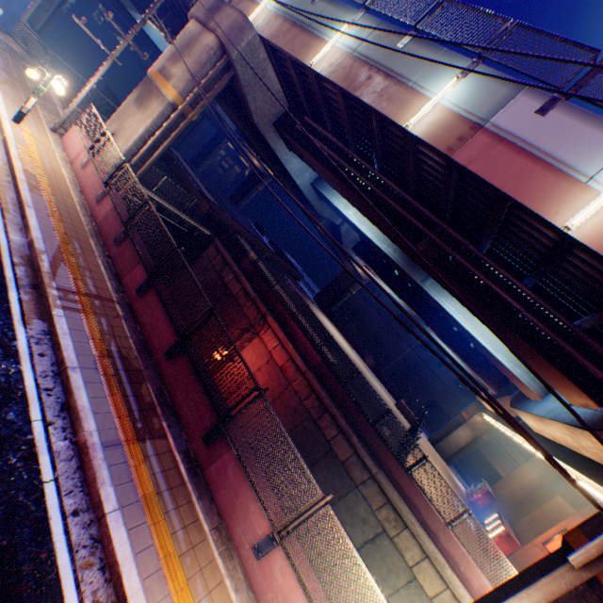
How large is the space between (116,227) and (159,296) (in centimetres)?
374

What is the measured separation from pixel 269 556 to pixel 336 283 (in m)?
36.8

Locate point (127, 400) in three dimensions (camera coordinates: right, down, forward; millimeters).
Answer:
(-3626, 2073, 6289)

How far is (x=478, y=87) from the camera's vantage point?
330 inches

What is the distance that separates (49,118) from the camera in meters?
13.8

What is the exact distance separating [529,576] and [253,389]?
6.44m

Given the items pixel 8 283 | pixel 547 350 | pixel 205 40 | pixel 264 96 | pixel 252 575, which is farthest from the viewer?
pixel 264 96

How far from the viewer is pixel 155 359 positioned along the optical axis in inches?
306

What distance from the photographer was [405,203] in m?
12.1

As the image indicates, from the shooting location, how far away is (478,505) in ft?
85.0

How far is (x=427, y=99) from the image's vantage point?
29.4ft

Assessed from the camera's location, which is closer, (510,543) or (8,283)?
(8,283)

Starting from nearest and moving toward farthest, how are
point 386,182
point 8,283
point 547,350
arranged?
point 8,283 < point 547,350 < point 386,182

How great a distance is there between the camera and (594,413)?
8289 mm

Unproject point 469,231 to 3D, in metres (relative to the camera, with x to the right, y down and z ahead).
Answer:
(5.87, -2.45, 10.53)

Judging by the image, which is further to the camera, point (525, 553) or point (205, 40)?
point (525, 553)

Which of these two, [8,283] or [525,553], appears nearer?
[8,283]

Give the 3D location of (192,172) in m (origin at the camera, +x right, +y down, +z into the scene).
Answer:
(-13.55, -16.01, 37.53)

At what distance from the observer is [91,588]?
4.00 metres

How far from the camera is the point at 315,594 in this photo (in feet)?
17.0

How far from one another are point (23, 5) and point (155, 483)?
27243 millimetres

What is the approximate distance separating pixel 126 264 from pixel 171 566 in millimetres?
7668

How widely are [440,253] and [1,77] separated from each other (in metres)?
19.7
